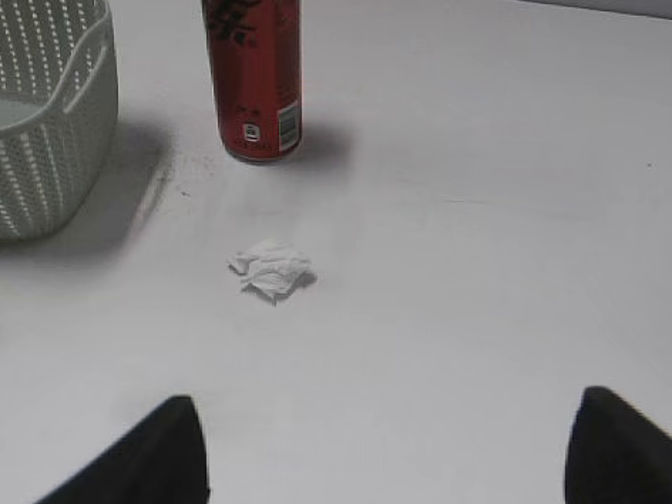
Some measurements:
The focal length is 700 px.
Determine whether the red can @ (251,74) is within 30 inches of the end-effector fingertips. yes
